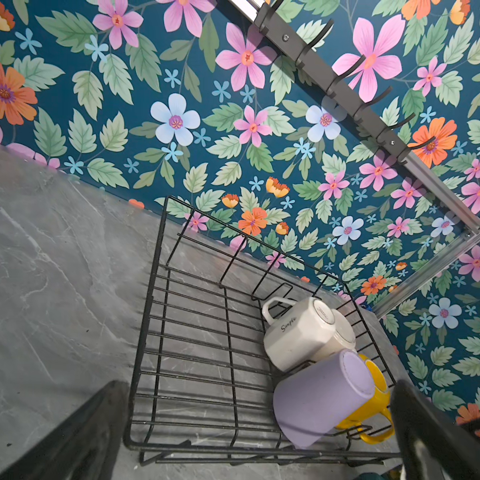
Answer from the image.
If you stood in front of the camera, facing it, which way, left or right, would you turn your head to look straight at the lilac tumbler near (325, 392)? left
Hit the lilac tumbler near (325, 392) sideways toward the nearest side edge of the frame. Which way is that, left or right? right
